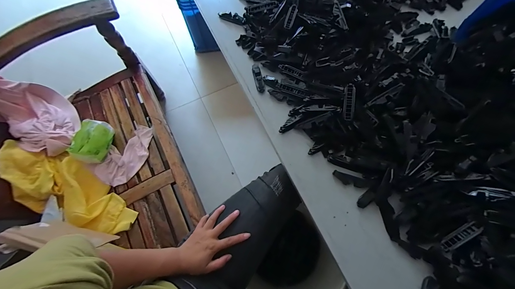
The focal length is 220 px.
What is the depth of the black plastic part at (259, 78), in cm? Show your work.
Opposite edges: (254, 63), (262, 93)
Physical size ≈ 7.3 cm
Size in pixels = √((262 - 254)² + (93 - 63)²) = 31 px
Depth = focal length × physical size / size in pixels = 220 × 7.3 / 31 = 51.8 cm
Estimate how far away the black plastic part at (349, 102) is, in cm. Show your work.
Opposite edges: (351, 83), (347, 120)
Physical size ≈ 7.2 cm
Size in pixels = √((351 - 347)² + (120 - 83)²) = 37 px
Depth = focal length × physical size / size in pixels = 220 × 7.2 / 37 = 42.8 cm
